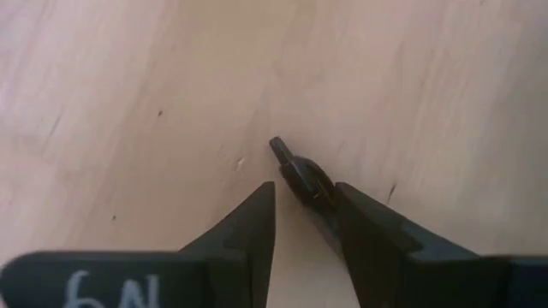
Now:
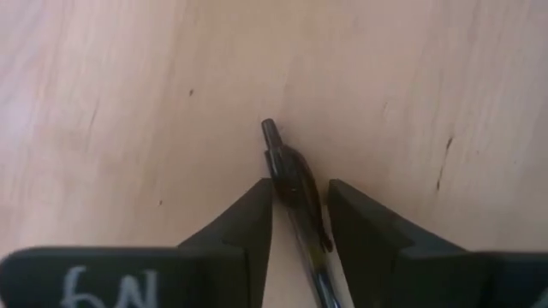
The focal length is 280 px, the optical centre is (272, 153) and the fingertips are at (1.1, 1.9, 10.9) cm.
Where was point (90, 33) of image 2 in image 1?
[65, 42]
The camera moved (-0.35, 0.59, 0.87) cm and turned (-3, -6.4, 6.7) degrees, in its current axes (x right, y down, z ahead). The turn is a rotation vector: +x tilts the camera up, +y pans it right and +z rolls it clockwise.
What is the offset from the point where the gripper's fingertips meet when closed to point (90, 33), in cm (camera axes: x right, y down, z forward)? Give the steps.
In image 1: (65, 42)
Lens distortion: small
Without the rotation = (65, 42) rotated by (3, 6.4, -6.7) degrees = (95, 56)
Disparity in y = 56 - 33 = 23 px
Pixels from centre = 56 - 153 = -97 px
Depth = (focal length * move down - pixels from centre * move ahead) / disparity = (280 * 0.59 - (-97) * 0.87) / 23 = (165.2 - (-84.39)) / 23 = 249.59 / 23 = 10.9 cm
Right of the camera ≈ -7.3 cm
Down from the camera ≈ -4.7 cm
Offset = (right, down, depth) - fingertips = (-7.3, -4.7, 10.9) - (1.1, 1.9, 10.9) = (-8.4, -6.6, 0.0) cm
Between the fingers? no
